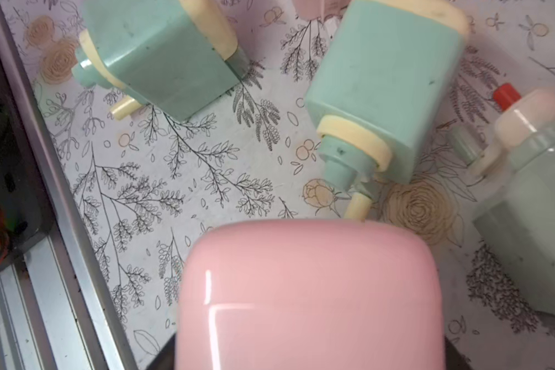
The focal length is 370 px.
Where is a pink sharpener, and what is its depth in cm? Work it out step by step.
Position in the image: (310, 307)
Endpoints: (175, 351), (444, 351)
Size in the image = 444 - 175 = 269 px
Physical size ≈ 5.2 cm
Distance = focal length · physical size / size in the image = 370 · 5.2 / 269 = 7.2 cm
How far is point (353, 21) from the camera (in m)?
0.163
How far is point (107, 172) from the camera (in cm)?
25.9
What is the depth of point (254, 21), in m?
0.272
